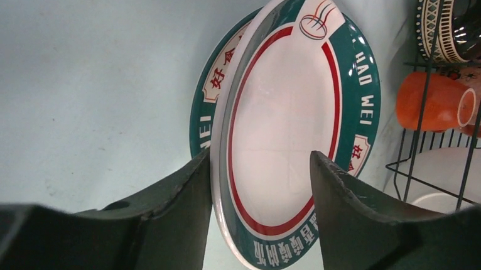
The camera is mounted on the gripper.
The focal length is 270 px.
[request] If I flick the orange cup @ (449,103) sideways toward whichever left-or-right border of the image is closest, does it go right or left?
[reply] right
[request] If the image centre were the origin and the x-axis pointed right, would the orange cup's x value be negative or positive?
[reply] positive
